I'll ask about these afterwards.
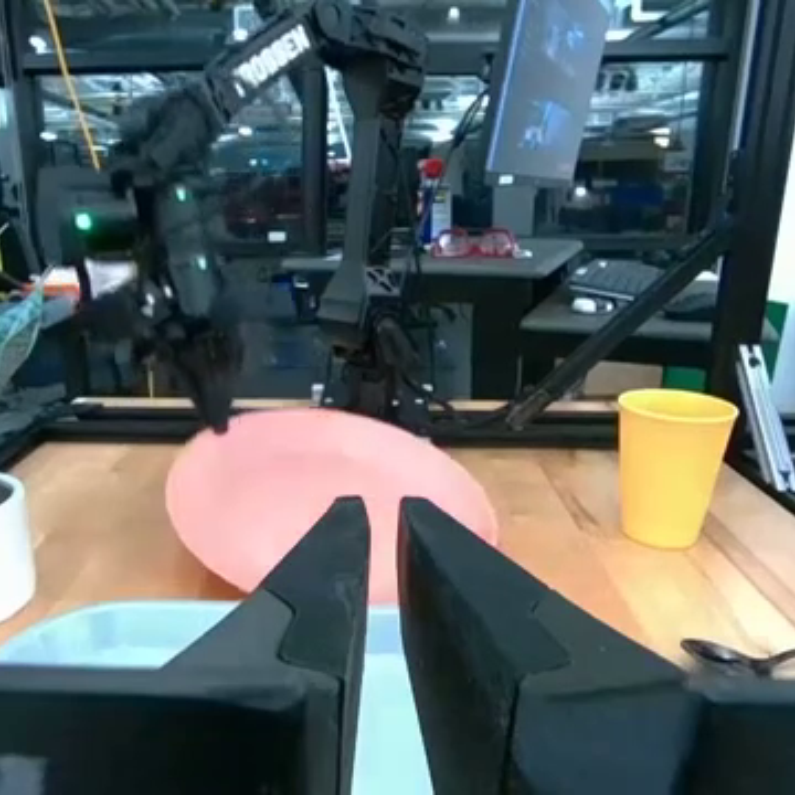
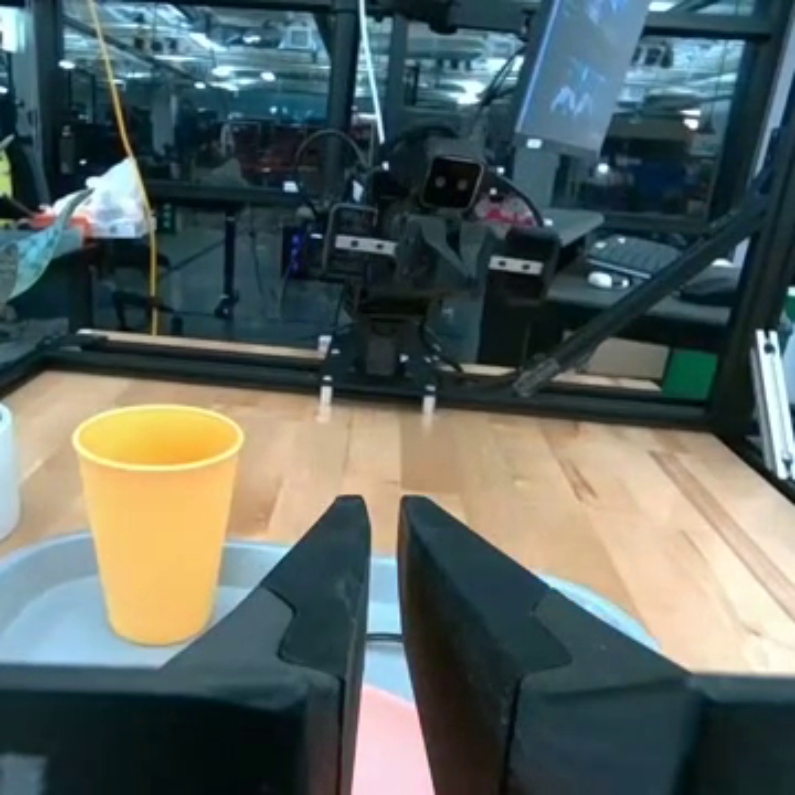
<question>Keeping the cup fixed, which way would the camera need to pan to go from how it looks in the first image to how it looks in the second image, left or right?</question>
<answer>Right</answer>
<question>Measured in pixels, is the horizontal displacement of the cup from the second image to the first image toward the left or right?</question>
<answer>Right</answer>
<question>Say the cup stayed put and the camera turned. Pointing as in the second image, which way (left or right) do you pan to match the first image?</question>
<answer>Left</answer>
